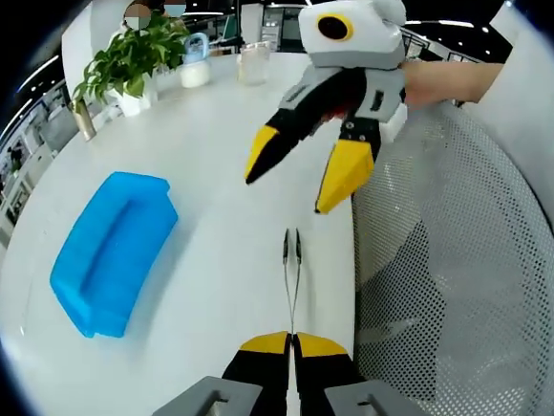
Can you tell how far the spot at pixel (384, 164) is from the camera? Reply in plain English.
Maybe 24.1 centimetres.

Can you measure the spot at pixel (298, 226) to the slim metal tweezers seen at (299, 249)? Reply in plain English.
Around 2.8 centimetres, point to point.

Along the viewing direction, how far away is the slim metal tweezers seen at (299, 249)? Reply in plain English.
That's 19.2 centimetres.

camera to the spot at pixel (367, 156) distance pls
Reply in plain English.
The spot at pixel (367, 156) sits about 10.6 centimetres away.

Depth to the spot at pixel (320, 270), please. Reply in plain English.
Looks like 18.0 centimetres.

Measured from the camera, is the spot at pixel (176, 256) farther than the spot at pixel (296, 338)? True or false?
True.

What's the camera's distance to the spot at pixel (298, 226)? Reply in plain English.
I'd estimate 21.2 centimetres.

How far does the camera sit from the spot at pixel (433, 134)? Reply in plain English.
Close to 17.6 centimetres.

